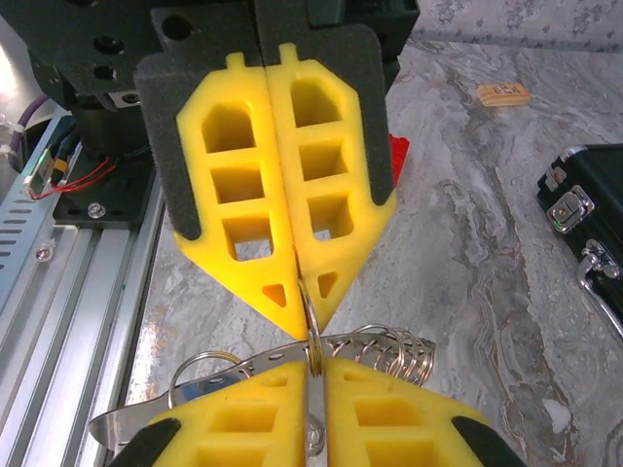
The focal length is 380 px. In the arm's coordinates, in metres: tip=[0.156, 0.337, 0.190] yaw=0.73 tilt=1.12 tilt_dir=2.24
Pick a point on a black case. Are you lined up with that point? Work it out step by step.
Black case: pixel (580, 187)
Spot straight below the gripper: below the picture
Gap right in the picture ~ 0.244 m
Gap up in the picture ~ 0.201 m
Picture right, in the arm's axes = (cos(yaw), sin(yaw)) = (cos(0.73), sin(0.73)) = (0.745, 0.667)
Picture up, in the arm's axes = (-sin(yaw), cos(yaw)) = (-0.667, 0.745)
Move = gap right * picture right + gap up * picture up = 0.244 * (0.745, 0.667) + 0.201 * (-0.667, 0.745) = (0.048, 0.312) m
Goal = tip + move = (0.156, 0.337) + (0.048, 0.312) = (0.204, 0.649) m
Distance to move = sqrt(0.048**2 + 0.312**2) = 0.316 m
Lined up (within 0.02 m)? 0.316 >= 0.02, so no
